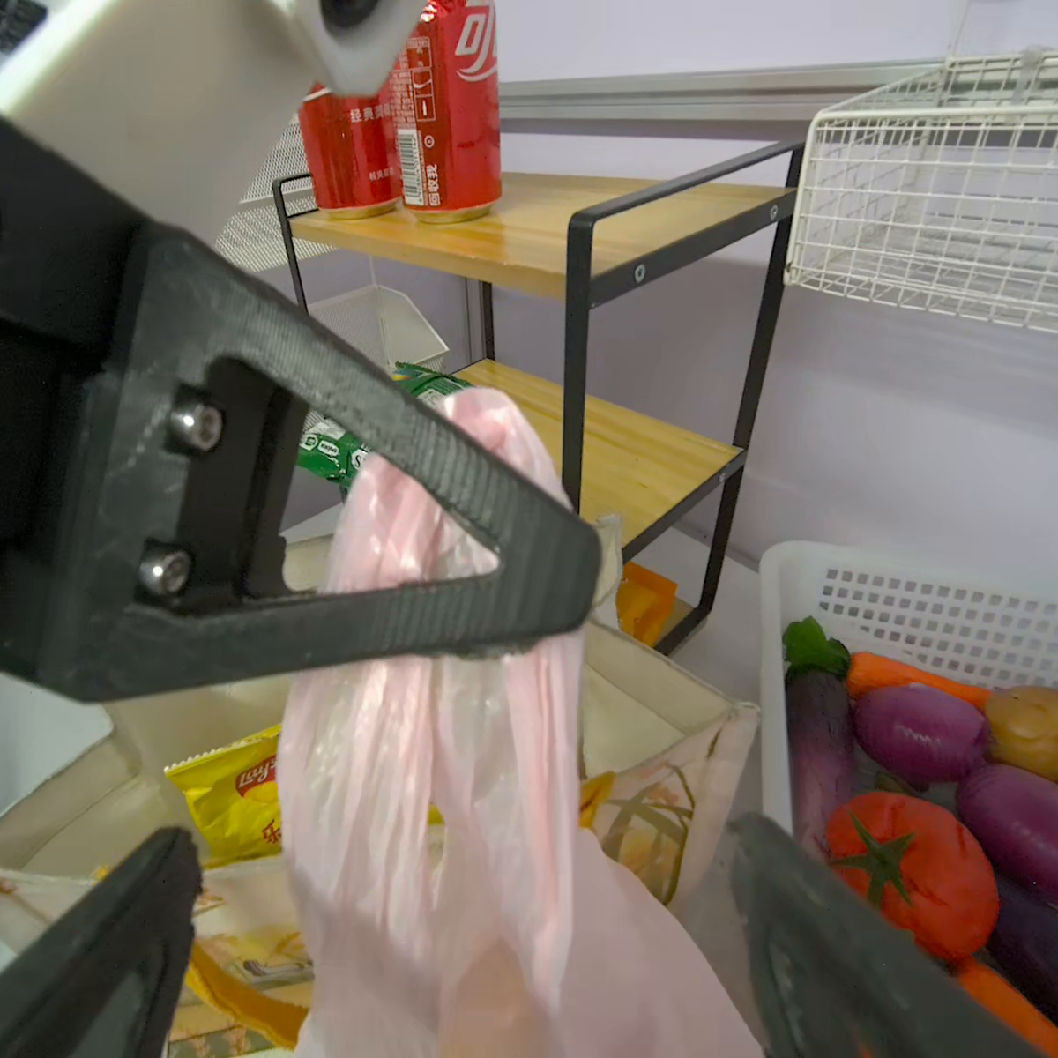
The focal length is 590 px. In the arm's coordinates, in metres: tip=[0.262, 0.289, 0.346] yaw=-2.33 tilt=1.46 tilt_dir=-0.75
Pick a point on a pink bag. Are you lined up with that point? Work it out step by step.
Pink bag: pixel (461, 721)
Going straight down, the gripper lands at: (451, 874)
Offset right in the picture ≈ 0.004 m
Offset up in the picture ≈ 0.013 m
Picture right, in the arm's axes = (cos(yaw), sin(yaw)) = (cos(-2.33), sin(-2.33)) = (-0.688, -0.725)
Picture up, in the arm's axes = (-sin(yaw), cos(yaw)) = (0.725, -0.688)
Move = offset right × picture right + offset up × picture up = 0.004 × (-0.688, -0.725) + 0.013 × (0.725, -0.688) = (0.007, -0.012) m
Target = tip + move = (0.262, 0.289) + (0.007, -0.012) = (0.269, 0.277) m
Distance to move = √(0.007² + (-0.012)²) = 0.014 m
Lined up (within 0.02 m)? 0.014 < 0.02, so yes
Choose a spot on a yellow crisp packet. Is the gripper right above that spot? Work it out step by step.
Yellow crisp packet: pixel (227, 780)
Going straight down, the gripper lands at: (451, 874)
Offset right in the picture ≈ -0.112 m
Offset up in the picture ≈ 0.112 m
Picture right, in the arm's axes = (cos(yaw), sin(yaw)) = (cos(-2.33), sin(-2.33)) = (-0.688, -0.725)
Picture up, in the arm's axes = (-sin(yaw), cos(yaw)) = (0.725, -0.688)
Move = offset right × picture right + offset up × picture up = -0.112 × (-0.688, -0.725) + 0.112 × (0.725, -0.688) = (0.158, 0.004) m
Target = tip + move = (0.262, 0.289) + (0.158, 0.004) = (0.420, 0.293) m
Distance to move = √(0.158² + 0.004²) = 0.158 m
Lined up (within 0.02 m)? 0.158 ≥ 0.02, so no
